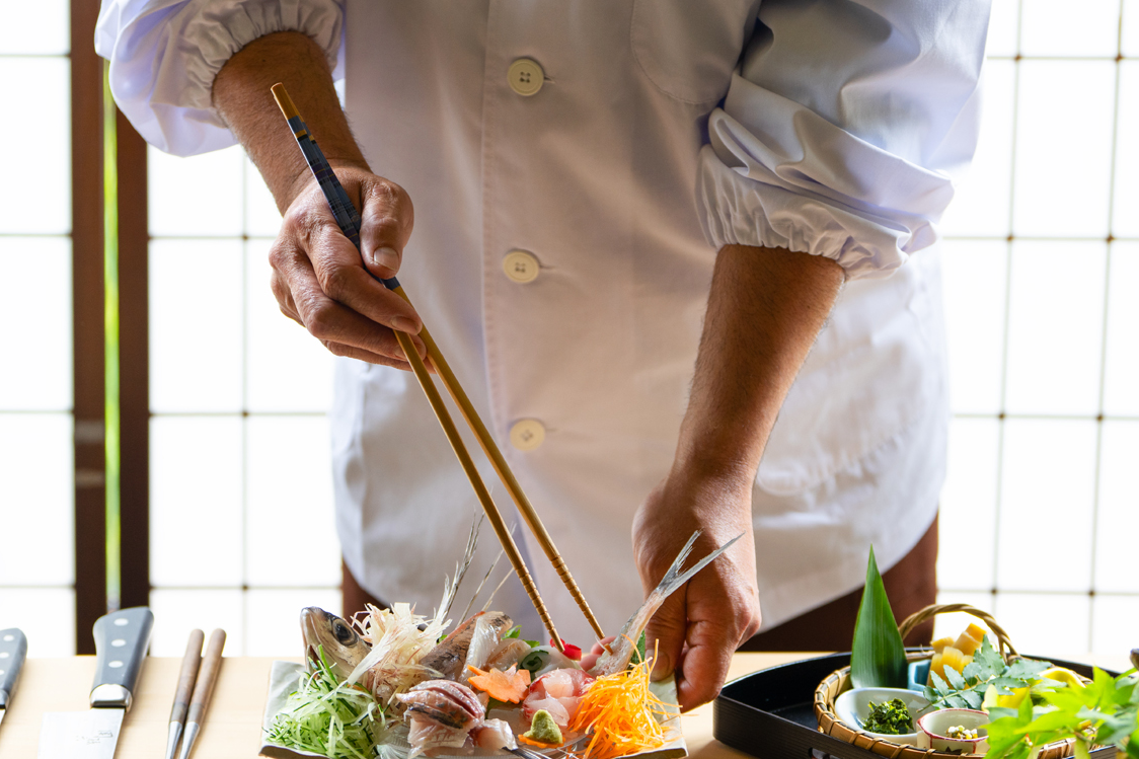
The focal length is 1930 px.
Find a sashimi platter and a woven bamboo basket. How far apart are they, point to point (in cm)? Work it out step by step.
Sashimi platter: at (471, 699), depth ≈ 97.5 cm
Woven bamboo basket: at (916, 754), depth ≈ 98.5 cm
Offset in the image plane ≈ 22.8 cm
Depth offset = 98.5 - 97.5 = 1.0 cm
Total distance = sqrt(offset in the image plane^2 + depth offset^2) = sqrt(22.8^2 + 1.0^2) = 22.8 cm
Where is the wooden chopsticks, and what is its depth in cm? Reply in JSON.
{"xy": [457, 390], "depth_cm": 105.5}
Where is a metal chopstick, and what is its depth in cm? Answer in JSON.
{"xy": [188, 734], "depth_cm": 106.2}
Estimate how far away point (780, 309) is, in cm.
117.7
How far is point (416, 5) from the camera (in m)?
1.270
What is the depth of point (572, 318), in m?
1.314
